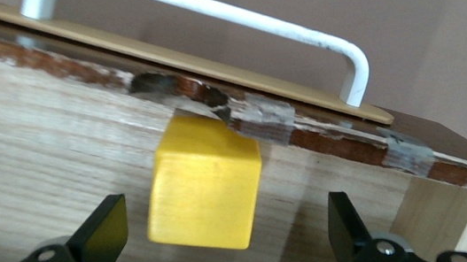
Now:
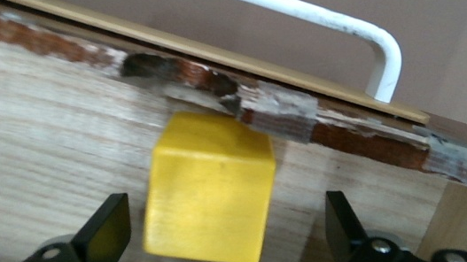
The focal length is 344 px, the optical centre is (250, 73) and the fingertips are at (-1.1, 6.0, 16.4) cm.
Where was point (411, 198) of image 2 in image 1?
[383, 187]
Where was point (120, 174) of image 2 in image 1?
[123, 173]
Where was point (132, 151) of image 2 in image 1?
[133, 152]
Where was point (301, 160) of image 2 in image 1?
[285, 156]
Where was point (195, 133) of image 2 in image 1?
[191, 136]
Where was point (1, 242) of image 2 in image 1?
[15, 237]
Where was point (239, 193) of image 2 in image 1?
[230, 188]
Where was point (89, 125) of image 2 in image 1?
[94, 130]
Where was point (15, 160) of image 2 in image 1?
[26, 163]
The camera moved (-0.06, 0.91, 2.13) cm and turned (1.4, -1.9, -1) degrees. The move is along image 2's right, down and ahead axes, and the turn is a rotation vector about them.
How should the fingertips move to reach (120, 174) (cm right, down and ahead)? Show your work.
Same point in image 1: (123, 173)
Lens distortion: small
Without the rotation = (123, 173) rotated by (-1.4, 1.9, 1) degrees = (133, 179)
Parallax in x = 133 - 120 = 13 px
Pixels from centre = 133 - 250 = -117 px
Depth = (focal length * move right - pixels from centre * move ahead) / parallax = (344 * (-0.06) - (-117) * 2.13) / 13 = (-20.64 - (-249.21)) / 13 = 228.57 / 13 = 17.6 cm
Right of the camera = (x - centre x) * depth / focal length = (120 - 250) * 17.6 / 344 = -6.7 cm
Down from the camera = (y - centre y) * depth / focal length = (174 - 73) * 17.6 / 344 = 5.2 cm
From the fingertips = (right, down, depth) - fingertips = (-6.7, 5.2, 17.6) - (-1.1, 6.0, 16.4) = (-5.6, -0.8, 1.2) cm
Would closing now pinch that exact spot? no
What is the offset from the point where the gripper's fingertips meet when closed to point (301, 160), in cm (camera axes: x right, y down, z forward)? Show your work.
Same point in image 1: (285, 156)
Lens distortion: small
Without the rotation = (285, 156) rotated by (-1.4, 1.9, 1) degrees = (295, 166)
Parallax in x = 295 - 301 = -6 px, too small to triangulate
Depth by eye: about 18.5 cm
Right of the camera = (x - centre x) * depth / focal length = (301 - 250) * 18.5 / 344 = 2.7 cm
Down from the camera = (y - centre y) * depth / focal length = (160 - 73) * 18.5 / 344 = 4.7 cm
From the fingertips = (right, down, depth) - fingertips = (2.7, 4.7, 18.5) - (-1.1, 6.0, 16.4) = (3.8, -1.3, 2.1) cm
Would closing now pinch that exact spot? no
